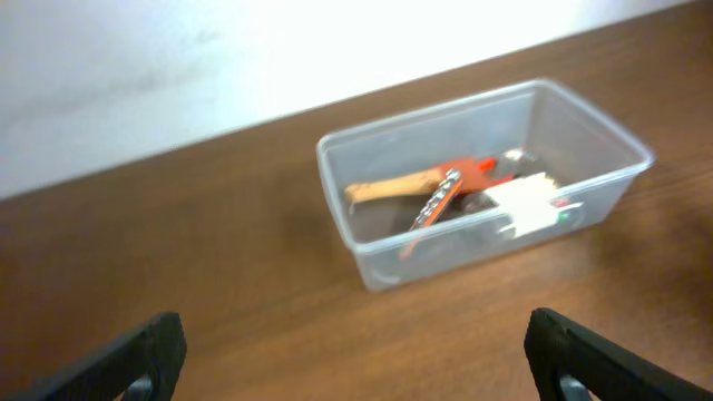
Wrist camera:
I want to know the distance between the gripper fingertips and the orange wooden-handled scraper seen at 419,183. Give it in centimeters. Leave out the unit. 38.8
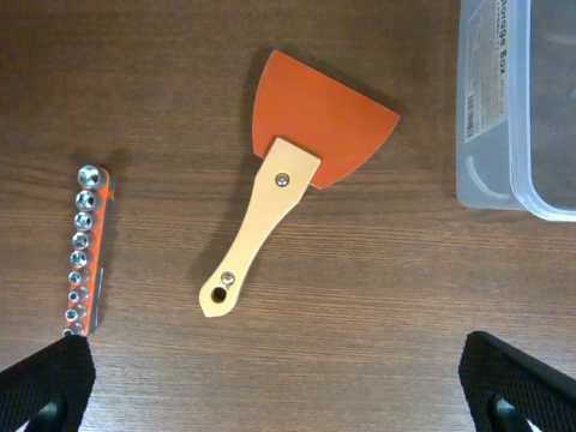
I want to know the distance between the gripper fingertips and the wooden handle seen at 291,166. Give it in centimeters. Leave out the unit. 17.9
